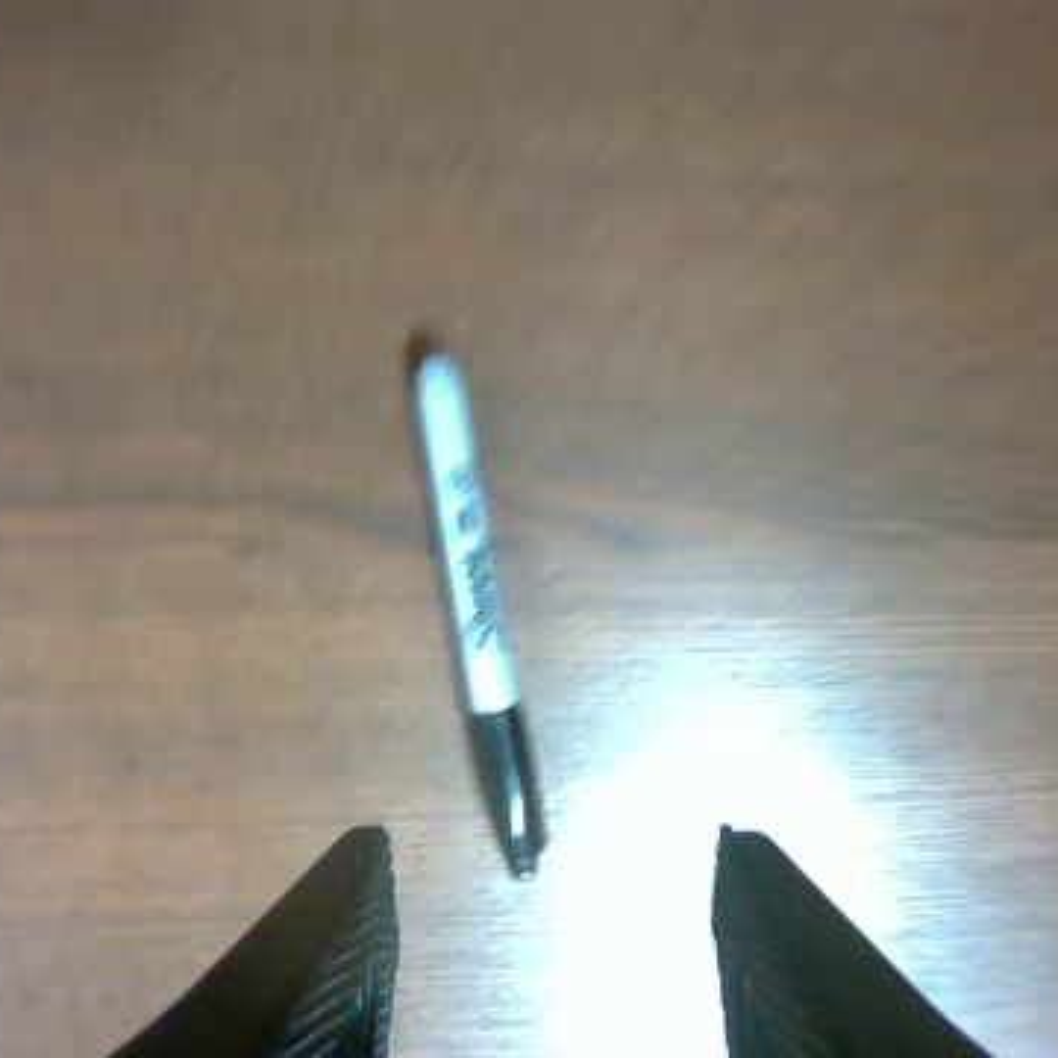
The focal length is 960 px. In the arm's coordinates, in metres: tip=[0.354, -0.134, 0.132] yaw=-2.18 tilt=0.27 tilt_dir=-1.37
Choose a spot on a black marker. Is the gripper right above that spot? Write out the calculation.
Black marker: at (459, 501)
Where the gripper would land: (453, 537)
Error right in the picture ≈ 0.001 m
Error up in the picture ≈ 0.009 m
Picture right, in the arm's axes = (cos(yaw), sin(yaw)) = (cos(-2.18), sin(-2.18)) = (-0.572, -0.820)
Picture up, in the arm's axes = (-sin(yaw), cos(yaw)) = (0.820, -0.572)
Move = error right × picture right + error up × picture up = 0.001 × (-0.572, -0.820) + 0.009 × (0.820, -0.572) = (0.007, -0.006) m
Goal = tip + move = (0.354, -0.134) + (0.007, -0.006) = (0.361, -0.140) m
Length of the move = √(0.007² + (-0.006)²) = 0.009 m
Lined up (within 0.02 m)? 0.009 < 0.02, so yes
